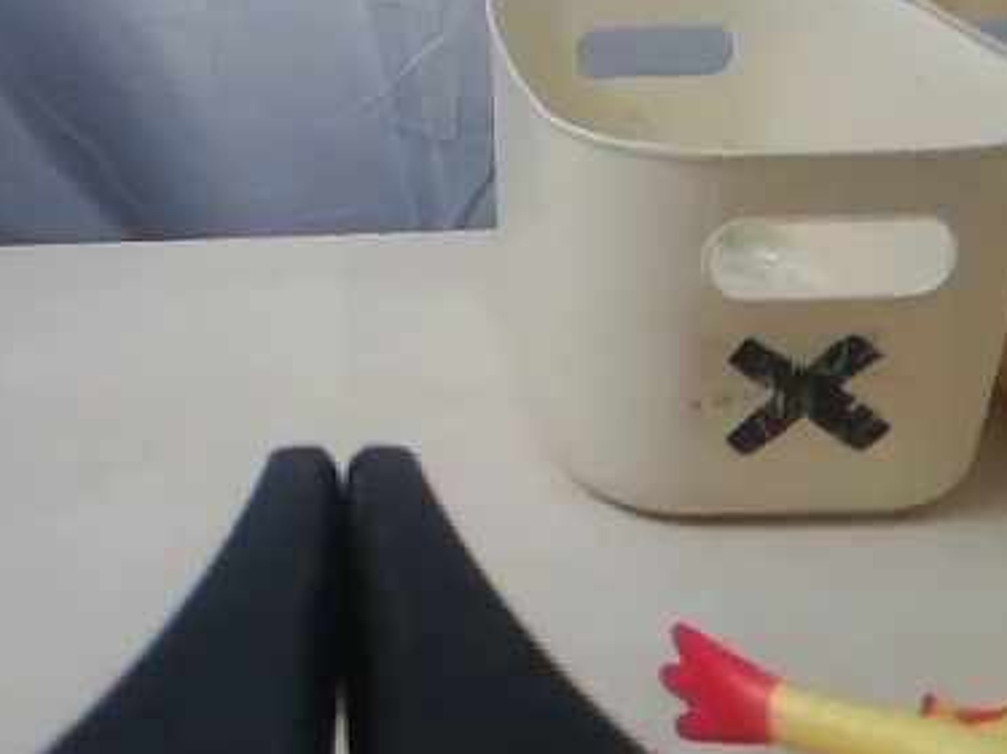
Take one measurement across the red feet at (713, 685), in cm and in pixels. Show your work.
Physical size ≈ 3.0 cm
Endpoints: (660, 680), (773, 691)
Apparent size = √((773 − 660)² + (691 − 680)²) = 114 px
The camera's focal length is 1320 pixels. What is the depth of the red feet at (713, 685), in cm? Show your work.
Distance = focal length × physical size / apparent size = 1320 × 3.0 / 114 = 34.7 cm
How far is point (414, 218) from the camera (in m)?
0.882
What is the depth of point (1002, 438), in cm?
52.6
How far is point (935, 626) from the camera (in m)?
0.429
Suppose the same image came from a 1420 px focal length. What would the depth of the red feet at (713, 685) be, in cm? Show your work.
Distance = focal length × physical size / apparent size = 1420 × 3.0 / 114 = 37.4 cm
